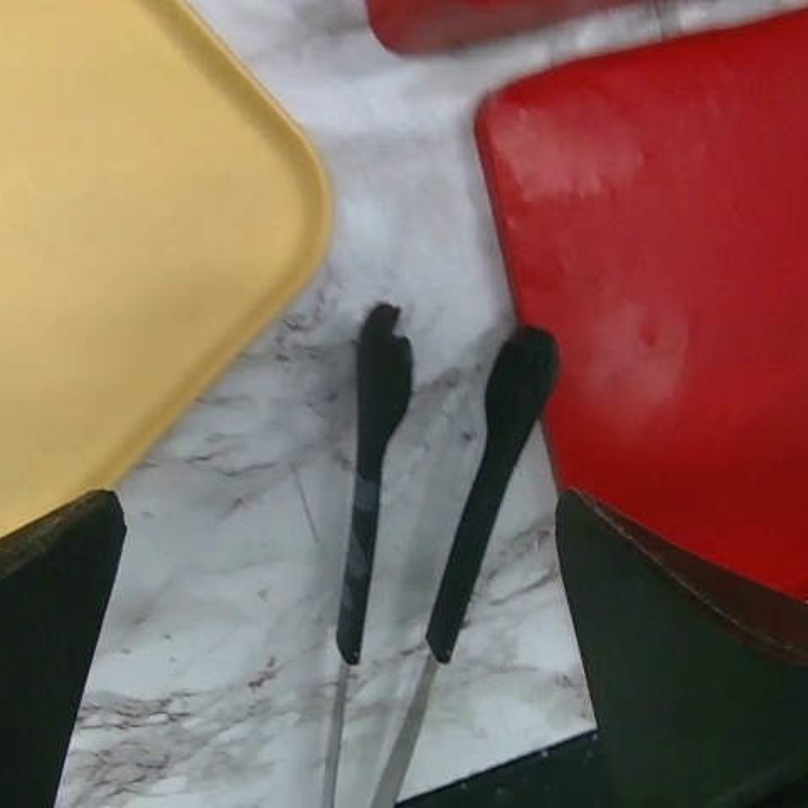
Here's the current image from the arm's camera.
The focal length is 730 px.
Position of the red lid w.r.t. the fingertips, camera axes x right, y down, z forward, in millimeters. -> (162, -71, 151)
